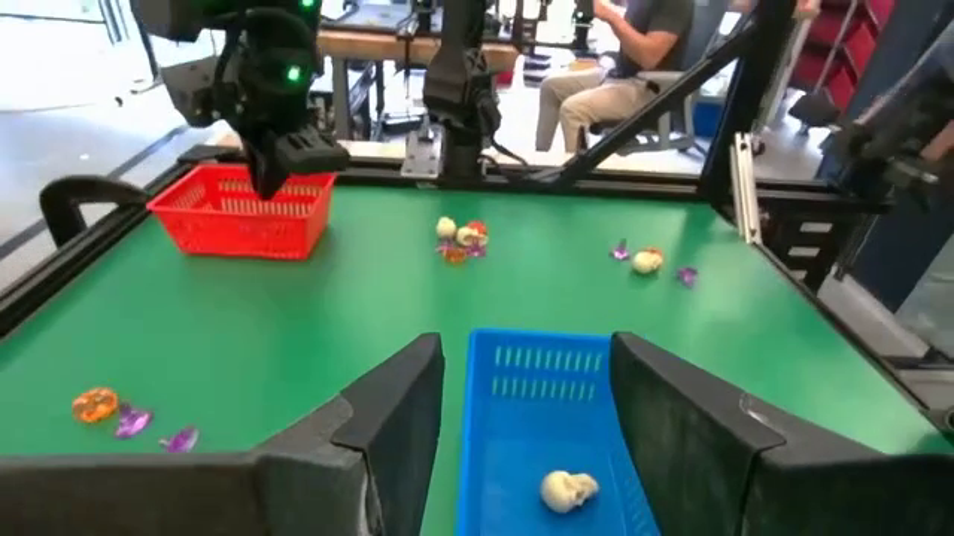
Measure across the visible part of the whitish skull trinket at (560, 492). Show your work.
Actual span ~ 3.3 cm
Opposite edges: (541, 492), (596, 492)
Apparent span = 596 - 541 = 55 px
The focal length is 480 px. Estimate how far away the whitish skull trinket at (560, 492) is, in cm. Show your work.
Distance from the camera = focal length * actual span / apparent span = 480 * 3.3 / 55 = 28.8 cm
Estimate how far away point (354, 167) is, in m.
0.676
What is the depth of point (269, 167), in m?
0.422
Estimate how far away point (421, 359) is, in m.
0.090
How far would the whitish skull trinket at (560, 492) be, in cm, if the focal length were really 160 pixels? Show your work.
Distance from the camera = focal length * actual span / apparent span = 160 * 3.3 / 55 = 9.6 cm
